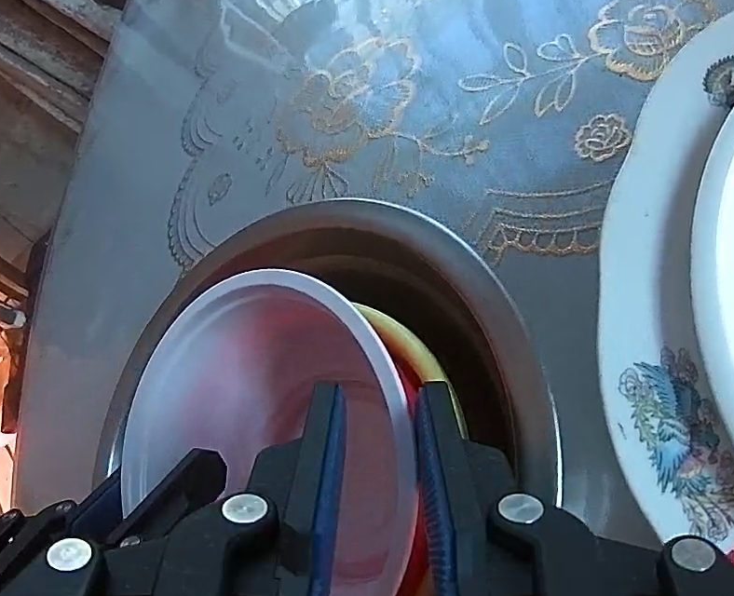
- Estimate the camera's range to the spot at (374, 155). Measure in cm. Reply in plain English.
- In this image, the depth of the spot at (374, 155) is roughly 25.9 cm.
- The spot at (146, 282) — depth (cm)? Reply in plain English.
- The spot at (146, 282) is at a depth of 34.0 cm.
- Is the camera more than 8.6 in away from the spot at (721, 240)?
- no
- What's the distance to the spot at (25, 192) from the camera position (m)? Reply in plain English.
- Relative to the camera, the spot at (25, 192) sits at a depth of 1.471 m.
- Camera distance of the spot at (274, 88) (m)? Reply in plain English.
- The distance from the camera to the spot at (274, 88) is 0.342 m.
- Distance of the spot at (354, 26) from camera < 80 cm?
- yes
